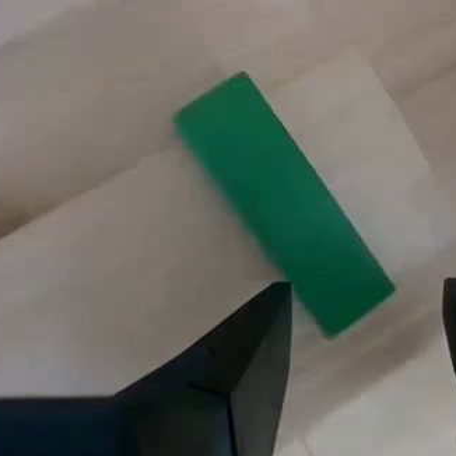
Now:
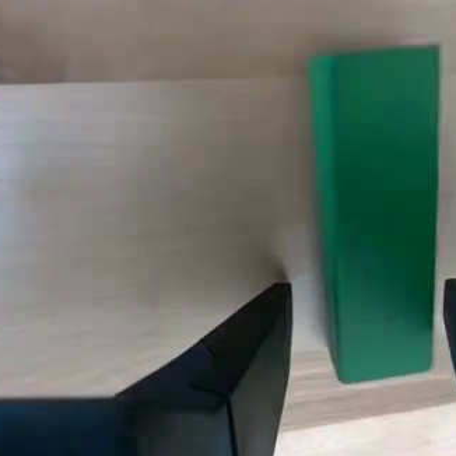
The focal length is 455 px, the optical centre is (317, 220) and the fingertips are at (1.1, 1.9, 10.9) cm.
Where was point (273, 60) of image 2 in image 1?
[154, 133]
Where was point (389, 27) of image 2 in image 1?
[212, 70]
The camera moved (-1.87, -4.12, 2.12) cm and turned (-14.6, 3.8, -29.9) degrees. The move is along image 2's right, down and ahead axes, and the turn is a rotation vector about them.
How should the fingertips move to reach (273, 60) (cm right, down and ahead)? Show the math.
Same point in image 1: (154, 133)
Lens distortion: small
Without the rotation = (154, 133) rotated by (14.6, -3.8, 29.9) degrees = (207, -86)
Parallax in y = -86 - 60 = -146 px
Pixels from centre = -86 - 220 = -306 px
Depth = (focal length · move down - pixels from centre · move ahead) / parallax = (455 · (-4.12) - (-306) · 2.12) / (-146) = (-1874.6 - (-648.72)) / (-146) = -1225.88 / (-146) = 8.4 cm
Right of the camera = (x - centre x) · depth / focal length = (273 - 317) · 8.4 / 455 = -0.8 cm
Down from the camera = (y - centre y) · depth / focal length = (60 - 220) · 8.4 / 455 = -3.0 cm
From the fingertips = (right, down, depth) - fingertips = (-0.8, -3.0, 8.4) - (1.1, 1.9, 10.9) = (-1.9, -4.9, -2.5) cm
Between the fingers? no
